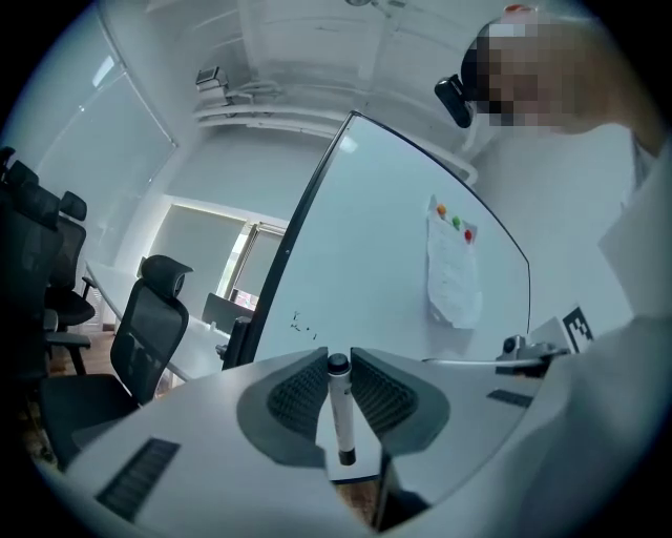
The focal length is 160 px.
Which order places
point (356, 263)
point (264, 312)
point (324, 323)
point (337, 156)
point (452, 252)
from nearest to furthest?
point (264, 312) < point (324, 323) < point (356, 263) < point (337, 156) < point (452, 252)

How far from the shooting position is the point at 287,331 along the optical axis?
8.56 inches

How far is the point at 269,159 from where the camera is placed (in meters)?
1.375

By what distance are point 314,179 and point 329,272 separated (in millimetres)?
173

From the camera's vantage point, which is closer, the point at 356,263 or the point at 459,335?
the point at 356,263

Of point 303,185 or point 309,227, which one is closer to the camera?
point 309,227

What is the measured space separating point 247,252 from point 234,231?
266 millimetres

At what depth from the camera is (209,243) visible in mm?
1296

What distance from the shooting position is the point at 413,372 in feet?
0.213

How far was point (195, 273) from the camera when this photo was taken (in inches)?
47.56

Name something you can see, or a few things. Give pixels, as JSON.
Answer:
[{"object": "white marker", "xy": [340, 414]}]

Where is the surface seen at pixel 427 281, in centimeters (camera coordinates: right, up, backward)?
(18.6, -2.2, -29.4)

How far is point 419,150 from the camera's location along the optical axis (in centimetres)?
37.0

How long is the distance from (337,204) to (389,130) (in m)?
0.325

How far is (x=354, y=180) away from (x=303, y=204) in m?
0.117

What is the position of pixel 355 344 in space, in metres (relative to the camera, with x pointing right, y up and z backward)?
(0.031, -0.119, -0.240)

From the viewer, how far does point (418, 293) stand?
285 millimetres

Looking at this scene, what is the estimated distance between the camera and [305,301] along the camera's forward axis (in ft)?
0.757
